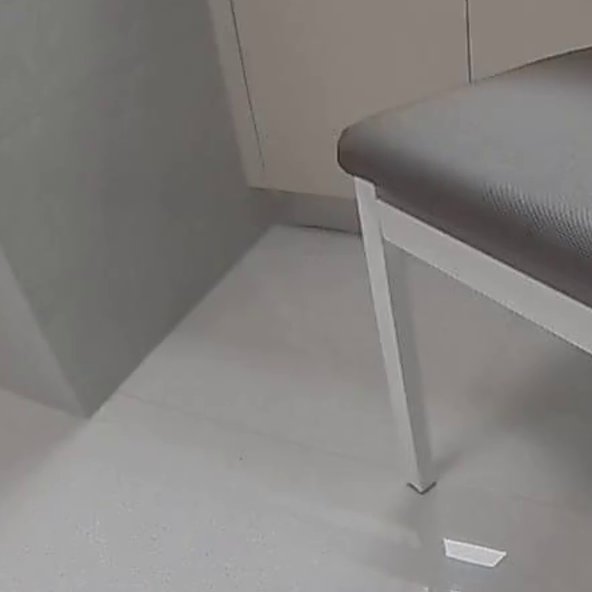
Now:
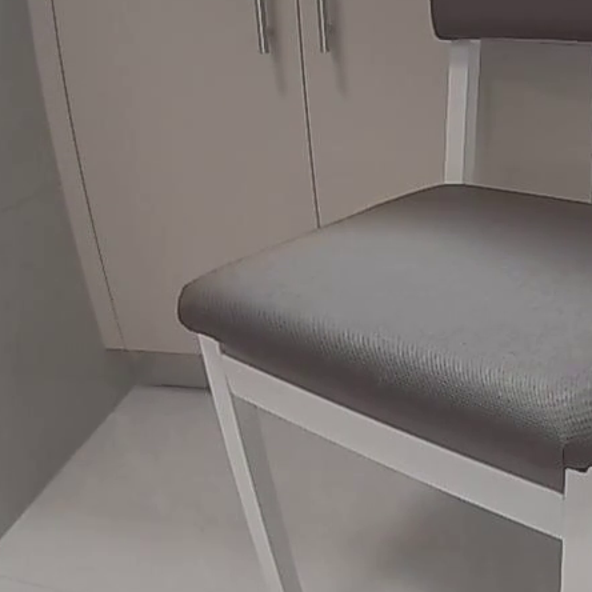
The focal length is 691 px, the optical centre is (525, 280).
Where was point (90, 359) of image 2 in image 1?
[233, 196]
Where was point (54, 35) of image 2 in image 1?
out of view
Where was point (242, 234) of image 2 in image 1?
[392, 82]
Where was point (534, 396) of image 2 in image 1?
out of view
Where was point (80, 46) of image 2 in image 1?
out of view
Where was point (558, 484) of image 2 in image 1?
out of view
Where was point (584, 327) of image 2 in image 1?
out of view
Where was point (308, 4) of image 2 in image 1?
out of view
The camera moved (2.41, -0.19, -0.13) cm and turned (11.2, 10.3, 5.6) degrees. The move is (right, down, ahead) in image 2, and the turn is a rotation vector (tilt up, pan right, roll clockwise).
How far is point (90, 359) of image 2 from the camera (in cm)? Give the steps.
Match in image 1: (233, 196)
Lens distortion: too large to triangulate
Depth by eye ≈ 100.3 cm
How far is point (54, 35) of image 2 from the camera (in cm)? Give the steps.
Match in image 1: out of view, so can't triangulate
Depth by eye ≈ 82.3 cm
